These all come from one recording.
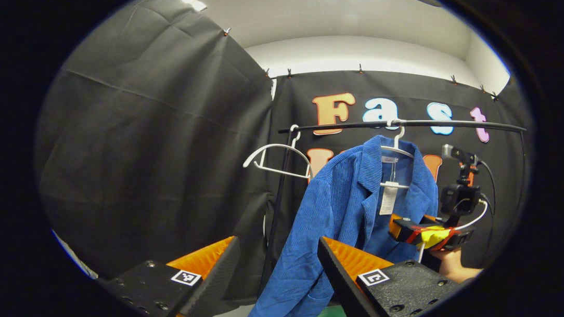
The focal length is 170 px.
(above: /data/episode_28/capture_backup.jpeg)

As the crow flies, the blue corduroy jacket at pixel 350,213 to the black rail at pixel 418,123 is 30.2 cm.
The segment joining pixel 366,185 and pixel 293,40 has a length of 282.0 cm.
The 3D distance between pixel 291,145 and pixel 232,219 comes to 57.9 cm.
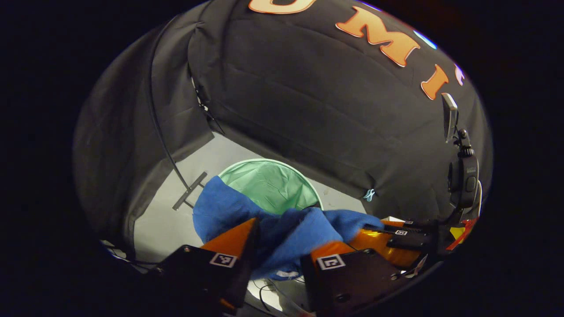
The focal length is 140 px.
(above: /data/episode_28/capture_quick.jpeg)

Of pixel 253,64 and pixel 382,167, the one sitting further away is pixel 382,167.
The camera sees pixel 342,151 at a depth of 75.9 cm.
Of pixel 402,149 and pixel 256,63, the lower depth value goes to pixel 256,63.
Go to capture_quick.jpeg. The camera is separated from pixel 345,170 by 88.0 cm.
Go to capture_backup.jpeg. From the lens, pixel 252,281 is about 86.1 cm away.
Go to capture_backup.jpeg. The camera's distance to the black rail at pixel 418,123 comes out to 30.3 cm.
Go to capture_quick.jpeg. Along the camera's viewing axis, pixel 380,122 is 55.7 cm out.
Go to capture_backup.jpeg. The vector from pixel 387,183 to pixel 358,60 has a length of 192.8 cm.
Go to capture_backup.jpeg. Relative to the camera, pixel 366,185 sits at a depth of 30.1 cm.
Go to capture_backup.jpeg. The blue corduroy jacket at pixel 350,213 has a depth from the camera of 29.3 cm.
